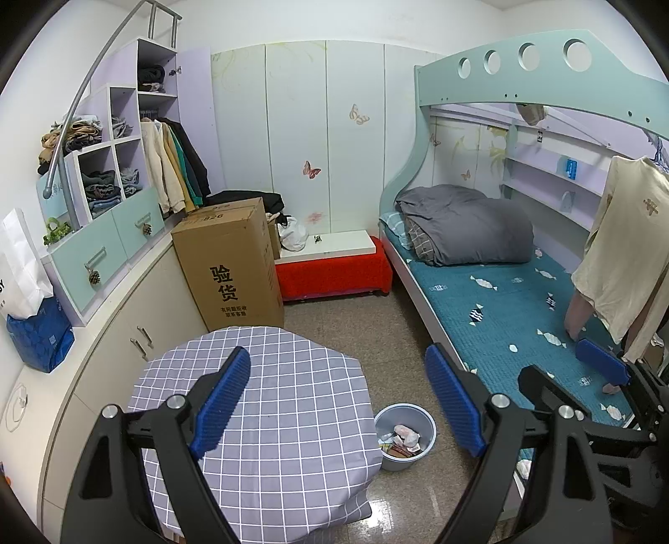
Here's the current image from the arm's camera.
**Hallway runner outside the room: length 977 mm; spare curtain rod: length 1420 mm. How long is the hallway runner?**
The hallway runner is 977 mm long.

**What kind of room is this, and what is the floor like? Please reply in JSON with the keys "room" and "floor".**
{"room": "bedroom", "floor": "speckled grey-brown, slightly shiny"}

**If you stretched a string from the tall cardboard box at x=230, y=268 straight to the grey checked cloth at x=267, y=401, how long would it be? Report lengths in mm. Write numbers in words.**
Eight hundred seventy-eight millimetres

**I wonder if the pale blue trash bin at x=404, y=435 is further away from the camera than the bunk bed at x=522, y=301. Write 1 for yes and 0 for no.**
0

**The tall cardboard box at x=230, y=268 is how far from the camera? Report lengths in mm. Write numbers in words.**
One thousand two hundred six millimetres

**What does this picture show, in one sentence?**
It shows a wide view of a cluttered bedroom with a bed, clothes shelves and a cardboard box, seen past black gripper arms with blue pads.

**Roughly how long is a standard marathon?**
About 42.2 kilometres

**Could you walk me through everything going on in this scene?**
This is a small bedroom with a pale green bunk-style bed on the right, covered in a teal sheet with a fish pattern and a grey quilt. On the left are lilac and mint shelves full of folded and hanging clothes above a long cream cabinet, with a big cardboard box beside it. A checked cloth is draped over something in the foreground, next to a small bin, and black gripper arms with blue pads reach in from the bottom.

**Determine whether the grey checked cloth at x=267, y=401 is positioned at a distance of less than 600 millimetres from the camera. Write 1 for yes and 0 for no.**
1

